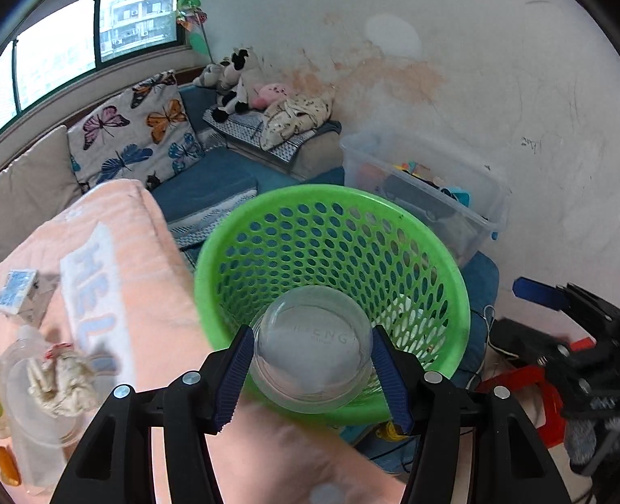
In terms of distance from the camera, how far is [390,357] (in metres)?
0.087

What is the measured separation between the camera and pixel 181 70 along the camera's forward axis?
4.206ft

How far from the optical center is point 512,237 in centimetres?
62.0

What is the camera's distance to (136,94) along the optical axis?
2.267 feet

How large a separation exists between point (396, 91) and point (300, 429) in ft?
2.907

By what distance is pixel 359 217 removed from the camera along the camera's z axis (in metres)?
0.328

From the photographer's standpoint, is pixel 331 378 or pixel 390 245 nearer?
pixel 331 378

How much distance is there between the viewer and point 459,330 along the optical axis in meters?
0.197

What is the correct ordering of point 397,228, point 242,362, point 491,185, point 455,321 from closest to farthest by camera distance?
point 242,362
point 455,321
point 397,228
point 491,185

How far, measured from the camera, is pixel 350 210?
325mm

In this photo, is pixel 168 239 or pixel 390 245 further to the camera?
pixel 390 245

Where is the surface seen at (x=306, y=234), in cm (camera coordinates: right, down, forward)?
(-0.4, -2.5, 34.5)

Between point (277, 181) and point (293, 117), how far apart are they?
24.9cm

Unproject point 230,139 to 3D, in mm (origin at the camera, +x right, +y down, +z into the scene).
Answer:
(-375, -539, 1060)

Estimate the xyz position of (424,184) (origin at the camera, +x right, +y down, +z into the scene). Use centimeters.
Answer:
(23.6, -14.2, 46.8)

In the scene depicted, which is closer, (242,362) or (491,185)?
(242,362)

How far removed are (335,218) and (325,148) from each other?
0.638m

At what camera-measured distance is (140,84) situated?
69.2 centimetres

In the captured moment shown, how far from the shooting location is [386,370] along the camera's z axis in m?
0.088

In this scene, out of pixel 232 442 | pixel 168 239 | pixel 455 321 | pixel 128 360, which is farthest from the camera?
pixel 168 239

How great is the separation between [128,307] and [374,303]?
0.337 meters

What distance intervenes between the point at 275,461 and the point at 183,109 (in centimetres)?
125.6
